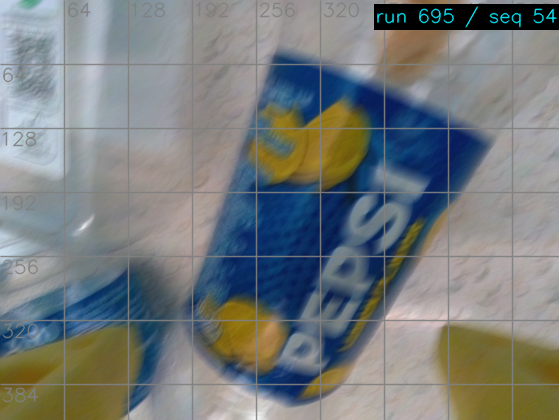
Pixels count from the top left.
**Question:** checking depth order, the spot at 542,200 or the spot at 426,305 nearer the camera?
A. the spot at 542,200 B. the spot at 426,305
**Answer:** A.

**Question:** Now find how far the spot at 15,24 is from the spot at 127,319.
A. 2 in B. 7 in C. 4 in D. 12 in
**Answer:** C.

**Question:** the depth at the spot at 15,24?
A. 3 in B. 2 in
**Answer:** A.

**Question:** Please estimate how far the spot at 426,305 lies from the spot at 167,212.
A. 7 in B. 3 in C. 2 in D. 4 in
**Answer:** D.

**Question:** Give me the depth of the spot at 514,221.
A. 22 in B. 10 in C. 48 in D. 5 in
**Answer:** D.

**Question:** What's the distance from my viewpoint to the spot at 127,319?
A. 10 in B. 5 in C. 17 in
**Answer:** B.

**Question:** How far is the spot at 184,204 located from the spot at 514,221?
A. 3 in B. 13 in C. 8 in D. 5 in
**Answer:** D.

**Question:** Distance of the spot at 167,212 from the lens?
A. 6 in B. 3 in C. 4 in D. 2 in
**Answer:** A.

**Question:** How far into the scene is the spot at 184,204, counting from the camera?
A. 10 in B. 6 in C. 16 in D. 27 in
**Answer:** B.

